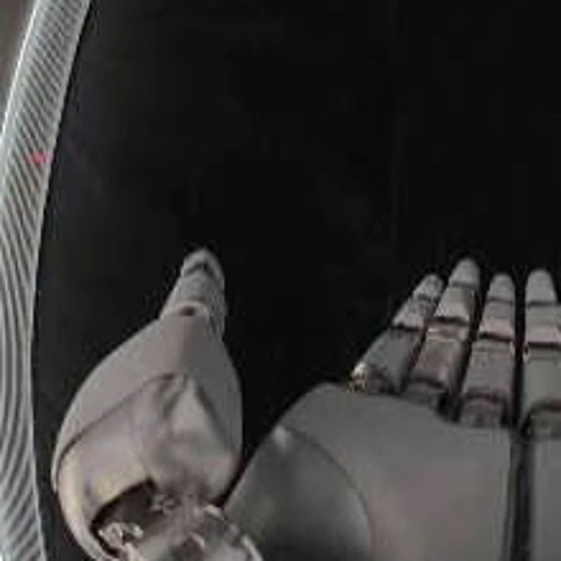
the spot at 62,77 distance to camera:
123.3 cm
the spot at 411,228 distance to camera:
60.7 cm
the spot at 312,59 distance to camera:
69.4 cm
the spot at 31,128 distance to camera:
121.0 cm
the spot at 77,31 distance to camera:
121.5 cm
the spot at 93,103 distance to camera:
116.3 cm
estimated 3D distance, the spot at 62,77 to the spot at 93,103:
27.3 cm
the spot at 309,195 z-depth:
71.9 cm
